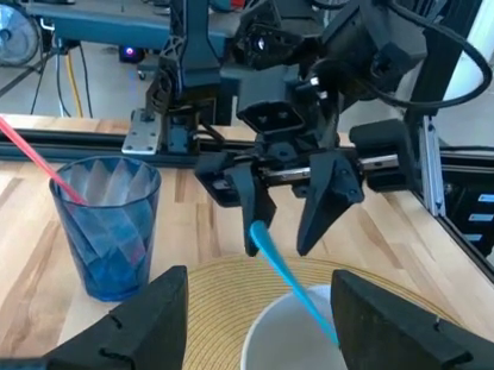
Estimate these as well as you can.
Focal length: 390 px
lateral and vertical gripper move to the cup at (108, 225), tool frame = left by 10.6 cm / down by 5.3 cm
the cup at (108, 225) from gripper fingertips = 22.0 cm
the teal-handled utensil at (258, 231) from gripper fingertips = 20.1 cm
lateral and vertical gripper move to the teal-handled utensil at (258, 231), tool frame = right by 1.3 cm / down by 6.1 cm
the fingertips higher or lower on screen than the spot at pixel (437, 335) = higher
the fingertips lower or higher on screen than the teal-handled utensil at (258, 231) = lower
